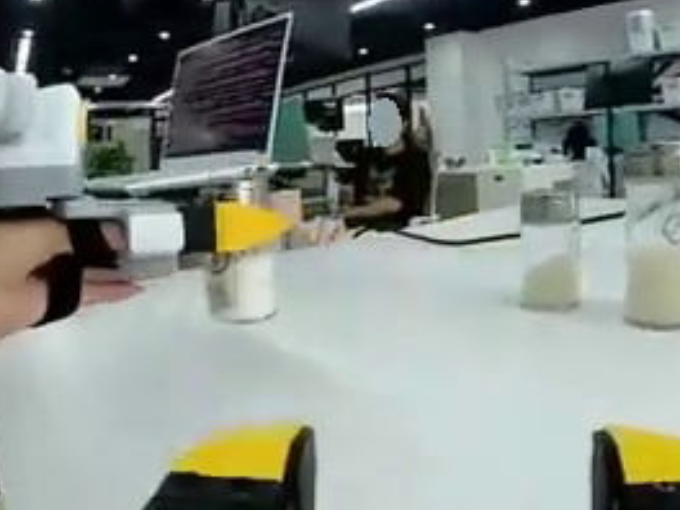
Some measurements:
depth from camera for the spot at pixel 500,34 approx. 540.3 cm
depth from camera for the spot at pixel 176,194 approx. 70.7 cm
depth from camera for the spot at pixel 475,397 approx. 26.3 cm
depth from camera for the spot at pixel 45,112 approx. 25.8 cm
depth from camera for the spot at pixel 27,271 approx. 26.1 cm
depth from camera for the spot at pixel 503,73 approx. 539.3 cm
